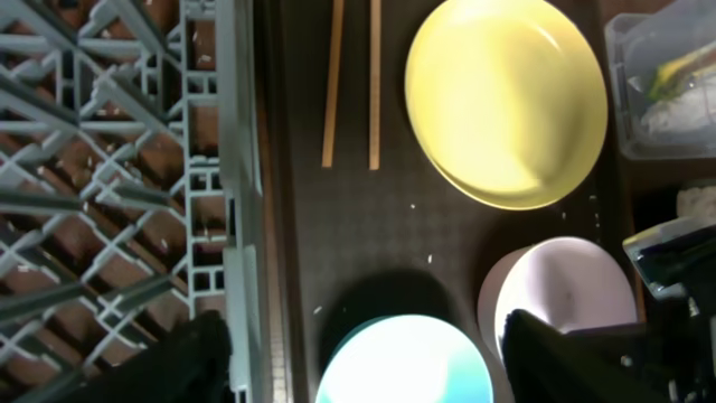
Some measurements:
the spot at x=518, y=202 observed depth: 30 centimetres
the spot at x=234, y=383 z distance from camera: 16 centimetres
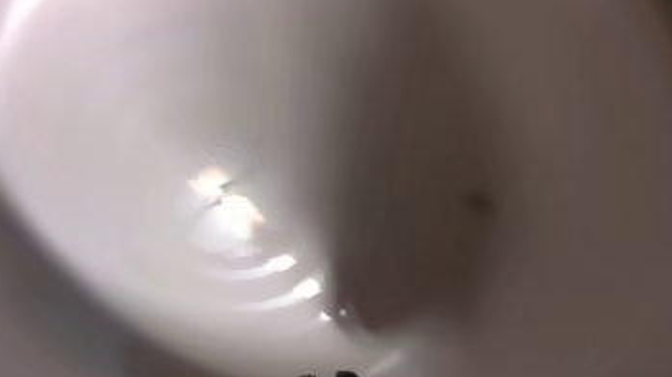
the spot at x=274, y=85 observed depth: 10 centimetres
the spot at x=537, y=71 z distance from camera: 9 centimetres
